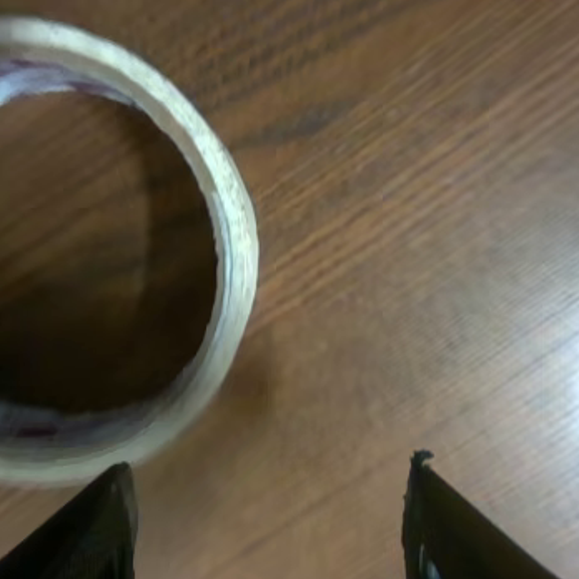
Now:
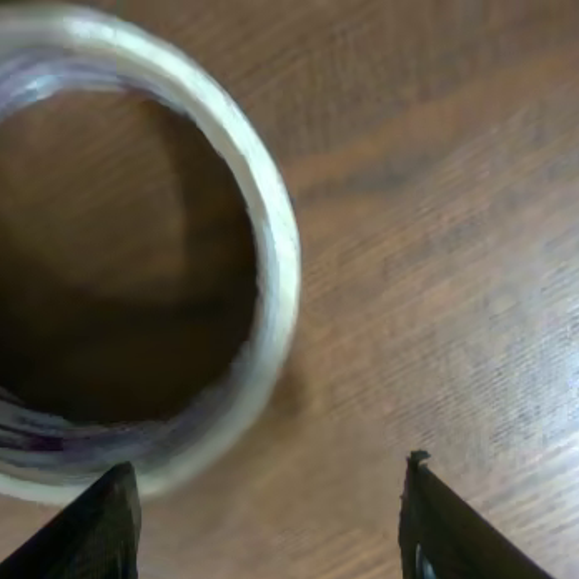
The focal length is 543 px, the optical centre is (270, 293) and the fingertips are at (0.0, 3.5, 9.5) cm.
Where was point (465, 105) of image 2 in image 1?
[367, 51]
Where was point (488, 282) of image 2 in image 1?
[404, 217]
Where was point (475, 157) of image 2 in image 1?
[380, 100]
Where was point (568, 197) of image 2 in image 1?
[470, 131]
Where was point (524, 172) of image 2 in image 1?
[427, 111]
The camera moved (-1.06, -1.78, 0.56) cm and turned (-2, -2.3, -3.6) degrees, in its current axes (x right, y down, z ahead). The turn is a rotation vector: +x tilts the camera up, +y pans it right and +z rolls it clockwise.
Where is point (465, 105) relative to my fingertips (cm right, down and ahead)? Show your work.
Same point in image 1: (367, 51)
Lens distortion: small
Corrected for the turn = (367, 51) rotated by (2, 2.3, 3.6) degrees = (407, 33)
Shift in y = 33 - 105 = -72 px
Pixels from centre = 33 - 293 = -260 px
Depth = (focal length * move down - pixels from centre * move ahead) / shift = (543 * (-1.78) - (-260) * 0.56) / (-72) = (-966.54 - (-145.6)) / (-72) = -820.94 / (-72) = 11.4 cm
Right of the camera = (x - centre x) * depth / focal length = (465 - 270) * 11.4 / 543 = 4.1 cm
Down from the camera = (y - centre y) * depth / focal length = (105 - 293) * 11.4 / 543 = -3.9 cm
Offset = (right, down, depth) - fingertips = (4.1, -3.9, 11.4) - (0.0, 3.5, 9.5) = (4.1, -7.4, 1.9) cm
If I closed now, would that point be between the fingertips? no
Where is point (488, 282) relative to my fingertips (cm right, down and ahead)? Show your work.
Same point in image 1: (404, 217)
Lens distortion: small
Corrected for the turn = (404, 217) rotated by (2, 2.3, 3.6) degrees = (433, 206)
Shift in y = 206 - 282 = -76 px
Pixels from centre = 206 - 293 = -87 px
Depth = (focal length * move down - pixels from centre * move ahead) / shift = (543 * (-1.78) - (-87) * 0.56) / (-76) = (-966.54 - (-48.72)) / (-76) = -917.82 / (-76) = 12.1 cm
Right of the camera = (x - centre x) * depth / focal length = (488 - 270) * 12.1 / 543 = 4.9 cm
Down from the camera = (y - centre y) * depth / focal length = (282 - 293) * 12.1 / 543 = -0.2 cm
Offset = (right, down, depth) - fingertips = (4.9, -0.2, 12.1) - (0.0, 3.5, 9.5) = (4.9, -3.7, 2.6) cm
If I closed now, would that point be between the fingertips? no
